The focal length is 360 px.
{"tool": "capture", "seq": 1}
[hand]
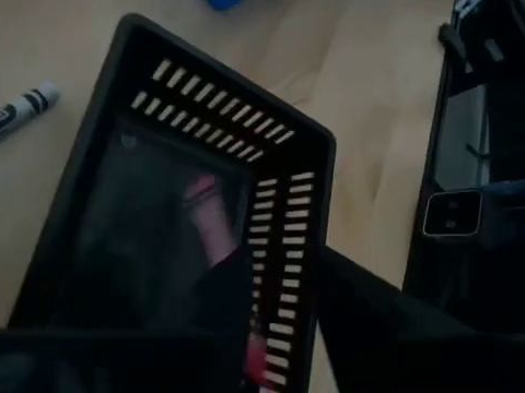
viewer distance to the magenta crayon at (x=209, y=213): 19.1 cm.
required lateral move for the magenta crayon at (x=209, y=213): Left.
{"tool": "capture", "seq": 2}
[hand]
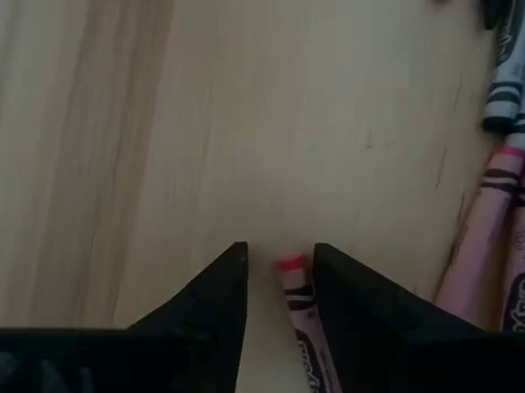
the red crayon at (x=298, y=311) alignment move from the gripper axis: Right 0.4 cm, down 1.2 cm.
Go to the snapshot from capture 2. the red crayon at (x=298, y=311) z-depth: 10.5 cm.
